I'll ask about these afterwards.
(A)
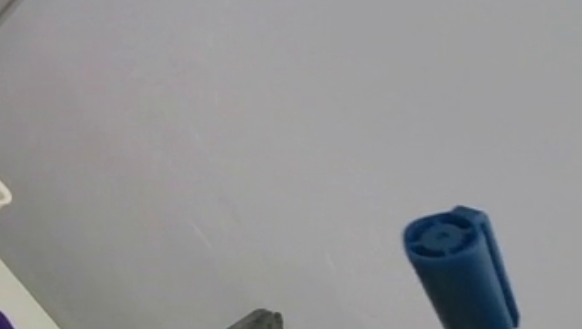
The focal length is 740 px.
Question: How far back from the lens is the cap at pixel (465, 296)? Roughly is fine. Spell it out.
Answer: eleven centimetres

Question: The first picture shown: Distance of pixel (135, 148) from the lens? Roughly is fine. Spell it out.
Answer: ninety-one centimetres

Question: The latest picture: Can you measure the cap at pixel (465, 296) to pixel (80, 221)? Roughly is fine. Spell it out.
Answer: eighty-seven centimetres

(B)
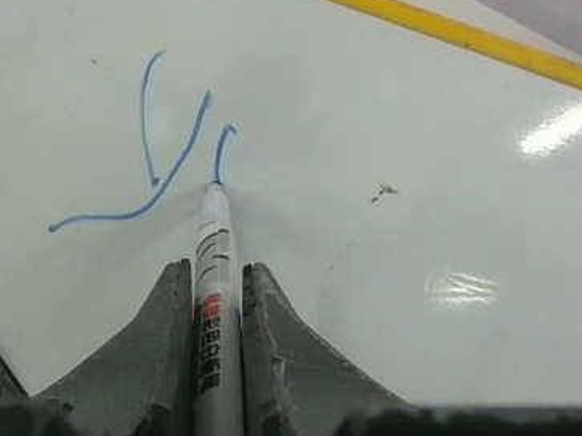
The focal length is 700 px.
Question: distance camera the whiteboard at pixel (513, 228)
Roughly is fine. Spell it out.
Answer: twenty-one centimetres

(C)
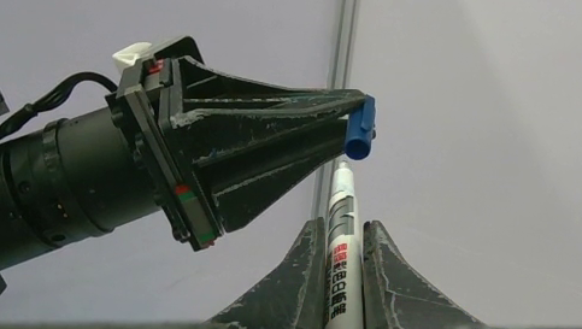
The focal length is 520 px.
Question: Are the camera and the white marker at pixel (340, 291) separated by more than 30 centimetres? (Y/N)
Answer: N

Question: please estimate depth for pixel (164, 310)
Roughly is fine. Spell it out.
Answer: eighty-two centimetres

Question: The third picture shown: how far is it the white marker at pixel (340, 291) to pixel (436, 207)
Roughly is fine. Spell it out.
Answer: seventy-eight centimetres

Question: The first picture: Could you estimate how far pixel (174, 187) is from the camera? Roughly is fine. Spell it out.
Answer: eighty-nine centimetres

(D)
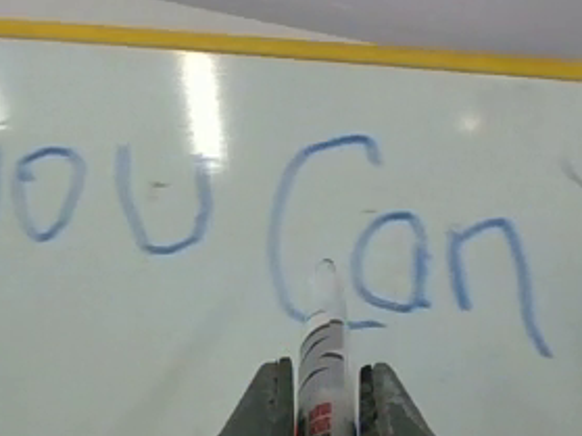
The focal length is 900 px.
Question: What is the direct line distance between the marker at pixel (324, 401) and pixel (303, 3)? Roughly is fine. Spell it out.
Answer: sixty-two centimetres

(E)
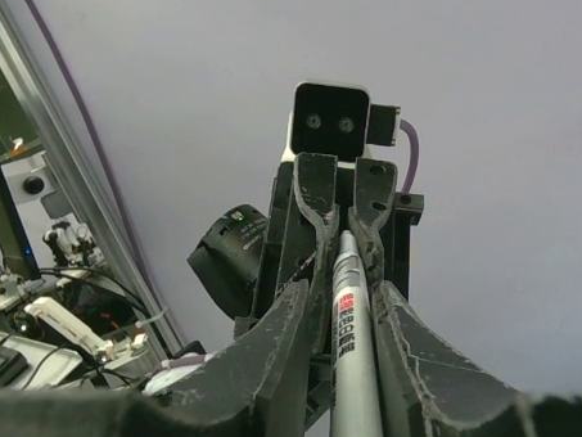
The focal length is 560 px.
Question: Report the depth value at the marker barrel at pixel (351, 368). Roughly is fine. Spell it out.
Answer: twelve centimetres

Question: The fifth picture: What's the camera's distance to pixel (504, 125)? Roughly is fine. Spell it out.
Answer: sixty-five centimetres

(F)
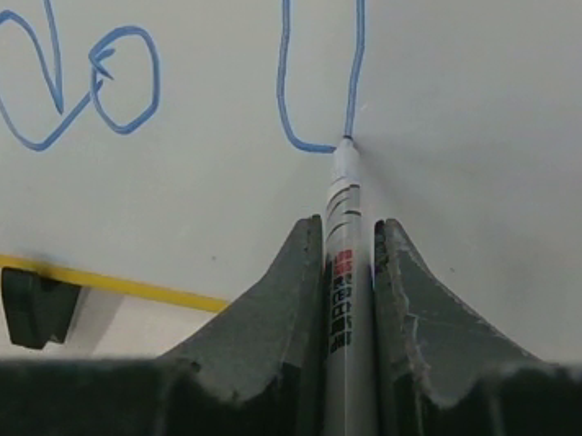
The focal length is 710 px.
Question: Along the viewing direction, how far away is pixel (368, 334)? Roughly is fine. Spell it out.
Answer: eleven centimetres

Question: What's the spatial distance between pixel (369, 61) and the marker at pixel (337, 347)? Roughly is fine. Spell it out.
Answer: eleven centimetres

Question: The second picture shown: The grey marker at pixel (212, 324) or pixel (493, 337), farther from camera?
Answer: pixel (493, 337)

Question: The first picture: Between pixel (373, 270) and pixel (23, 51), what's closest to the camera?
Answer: pixel (373, 270)

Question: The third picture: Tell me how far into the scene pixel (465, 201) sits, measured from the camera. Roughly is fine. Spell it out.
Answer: eighty-two centimetres

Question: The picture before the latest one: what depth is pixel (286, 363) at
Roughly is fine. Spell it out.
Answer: nine centimetres

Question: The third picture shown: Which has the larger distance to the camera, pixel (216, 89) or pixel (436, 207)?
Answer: pixel (436, 207)

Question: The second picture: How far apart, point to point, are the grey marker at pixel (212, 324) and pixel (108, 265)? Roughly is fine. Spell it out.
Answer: eleven centimetres

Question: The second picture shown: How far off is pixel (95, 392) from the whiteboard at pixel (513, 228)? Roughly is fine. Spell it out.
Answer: fifteen centimetres

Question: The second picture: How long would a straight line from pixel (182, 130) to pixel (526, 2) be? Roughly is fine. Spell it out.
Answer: forty-six centimetres

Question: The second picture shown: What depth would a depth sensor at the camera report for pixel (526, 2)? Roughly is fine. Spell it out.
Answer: fifty-eight centimetres

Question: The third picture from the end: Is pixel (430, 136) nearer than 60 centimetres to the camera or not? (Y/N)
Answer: Y

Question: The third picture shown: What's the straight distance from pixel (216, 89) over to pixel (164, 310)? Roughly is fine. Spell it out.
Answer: sixty-three centimetres

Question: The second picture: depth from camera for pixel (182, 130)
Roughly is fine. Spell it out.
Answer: twenty-one centimetres

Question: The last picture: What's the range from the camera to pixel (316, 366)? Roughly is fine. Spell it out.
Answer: ten centimetres

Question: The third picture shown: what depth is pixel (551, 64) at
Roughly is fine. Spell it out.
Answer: seventy-two centimetres

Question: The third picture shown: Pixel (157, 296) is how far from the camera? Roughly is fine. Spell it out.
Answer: eighty-one centimetres

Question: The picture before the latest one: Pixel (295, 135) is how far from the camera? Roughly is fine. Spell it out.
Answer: thirty-one centimetres

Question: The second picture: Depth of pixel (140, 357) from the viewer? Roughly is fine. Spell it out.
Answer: nine centimetres

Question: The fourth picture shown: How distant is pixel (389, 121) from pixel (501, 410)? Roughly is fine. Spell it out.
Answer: ten centimetres

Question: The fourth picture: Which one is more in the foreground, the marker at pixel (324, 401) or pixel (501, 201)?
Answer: the marker at pixel (324, 401)

